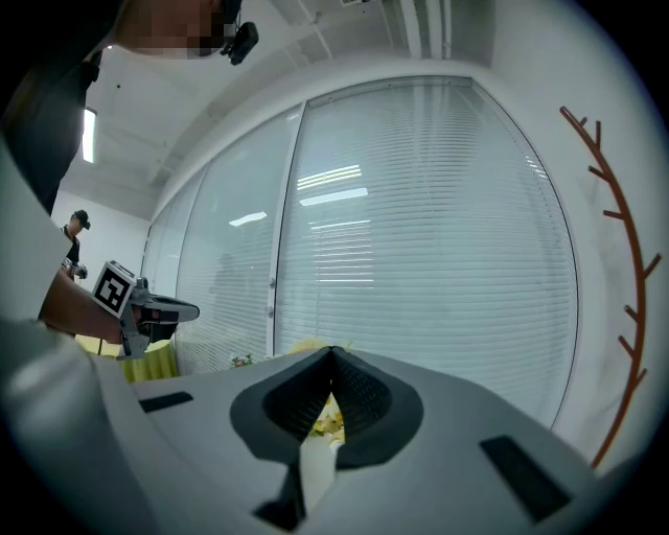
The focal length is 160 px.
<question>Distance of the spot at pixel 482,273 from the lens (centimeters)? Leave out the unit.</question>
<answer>32.5</answer>
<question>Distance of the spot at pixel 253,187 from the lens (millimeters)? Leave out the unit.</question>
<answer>687</answer>
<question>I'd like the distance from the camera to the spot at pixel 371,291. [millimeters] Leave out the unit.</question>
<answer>428</answer>
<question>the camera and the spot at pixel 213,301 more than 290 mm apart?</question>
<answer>Yes</answer>
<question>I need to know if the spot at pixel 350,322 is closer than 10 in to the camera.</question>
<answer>No</answer>
